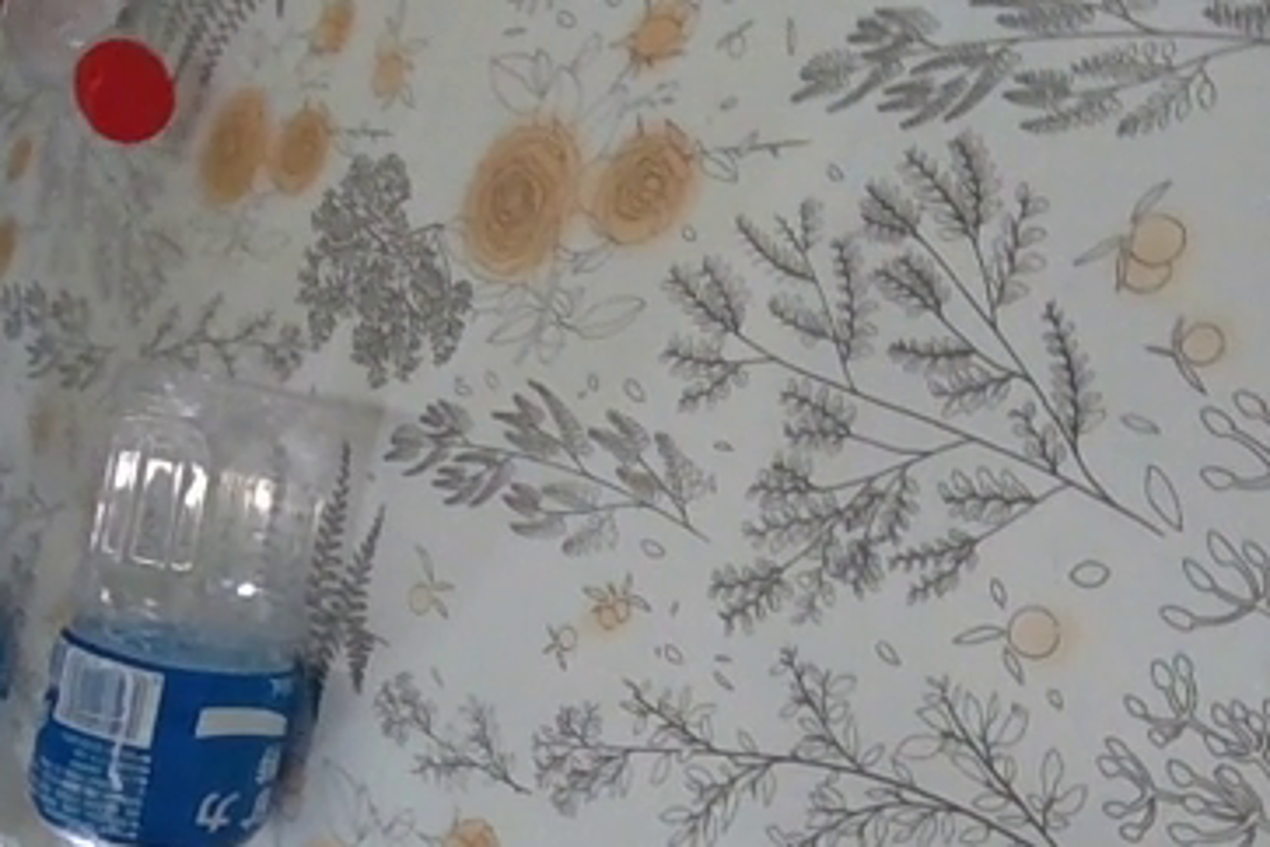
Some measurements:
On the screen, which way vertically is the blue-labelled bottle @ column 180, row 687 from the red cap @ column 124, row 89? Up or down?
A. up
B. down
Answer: B
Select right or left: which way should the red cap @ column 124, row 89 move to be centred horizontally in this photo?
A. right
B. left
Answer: A
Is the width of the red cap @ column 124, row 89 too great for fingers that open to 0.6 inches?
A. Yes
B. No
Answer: A
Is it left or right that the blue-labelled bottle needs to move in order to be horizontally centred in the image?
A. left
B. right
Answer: B
